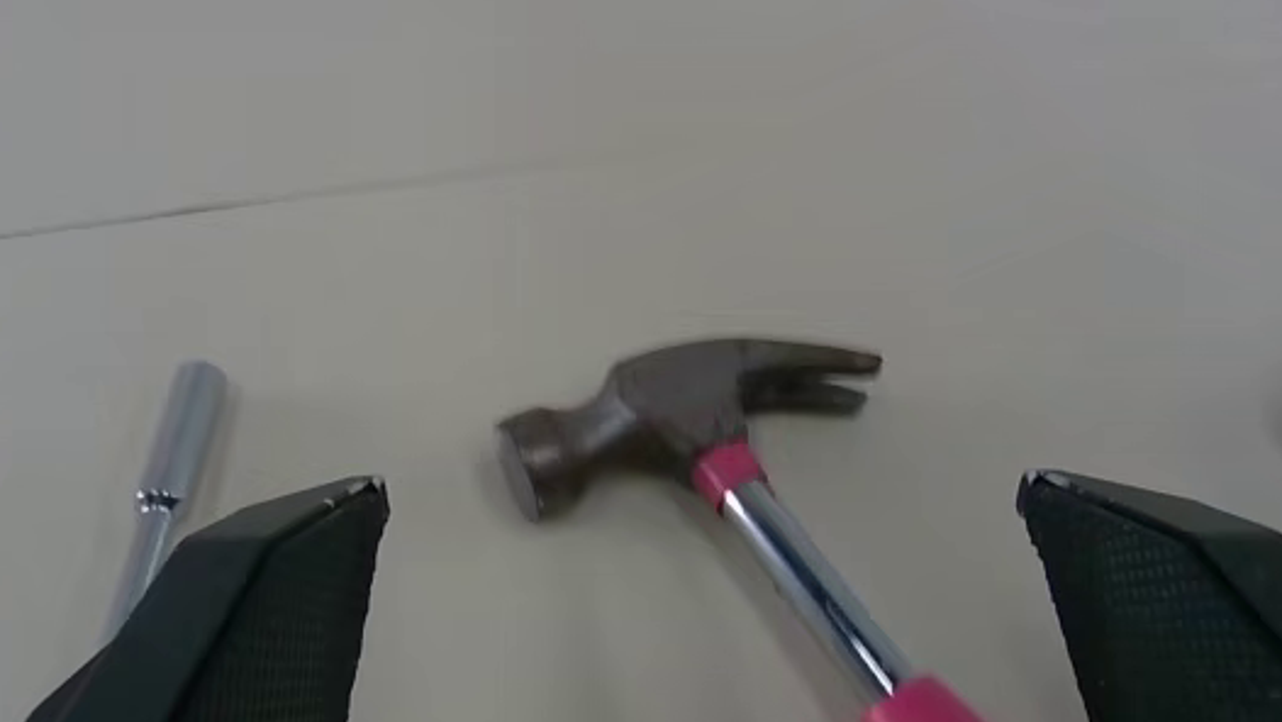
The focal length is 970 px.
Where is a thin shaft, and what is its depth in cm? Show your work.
Position in the image: (795, 564)
Edge pixels: (734, 488), (895, 689)
Apparent size = sqrt((895 - 734)**2 + (689 - 488)**2) = 258 px
Physical size ~ 4.2 cm
Depth = focal length * physical size / apparent size = 970 * 4.2 / 258 = 15.8 cm
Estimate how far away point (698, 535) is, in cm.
16.6
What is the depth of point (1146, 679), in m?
0.078
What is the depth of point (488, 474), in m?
0.174
